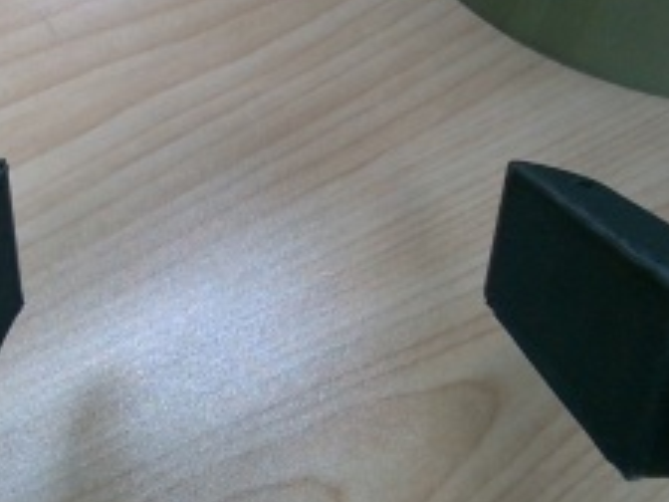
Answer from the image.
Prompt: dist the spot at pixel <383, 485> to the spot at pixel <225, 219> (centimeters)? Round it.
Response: 6 centimeters

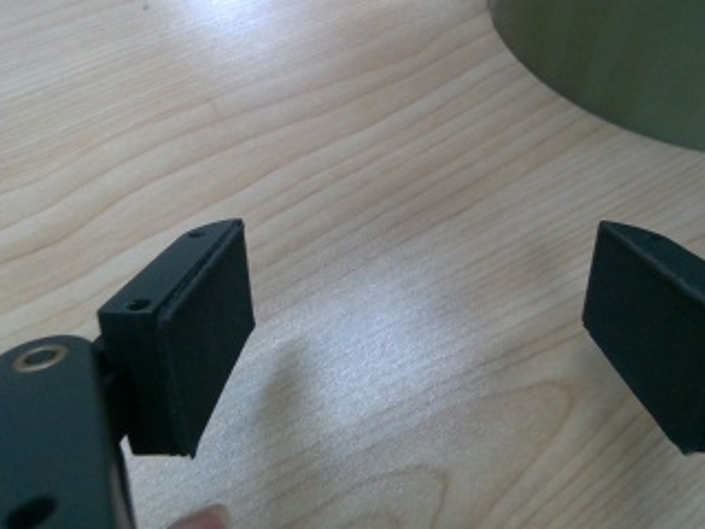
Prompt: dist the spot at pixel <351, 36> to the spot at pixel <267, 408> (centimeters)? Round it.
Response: 14 centimeters

